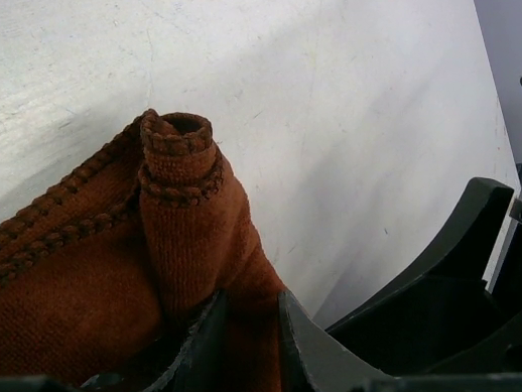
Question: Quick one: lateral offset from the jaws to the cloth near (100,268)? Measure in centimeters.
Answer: left: 4.1

